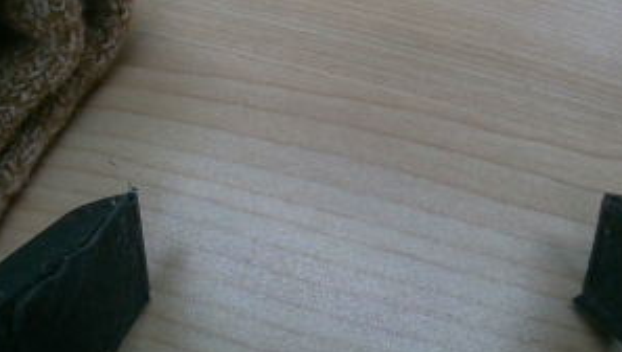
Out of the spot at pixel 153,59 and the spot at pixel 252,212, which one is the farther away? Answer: spot at pixel 153,59
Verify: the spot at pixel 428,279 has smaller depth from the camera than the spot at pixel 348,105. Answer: yes
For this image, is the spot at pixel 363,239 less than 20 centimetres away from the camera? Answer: yes
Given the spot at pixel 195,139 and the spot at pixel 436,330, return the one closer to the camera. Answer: spot at pixel 436,330
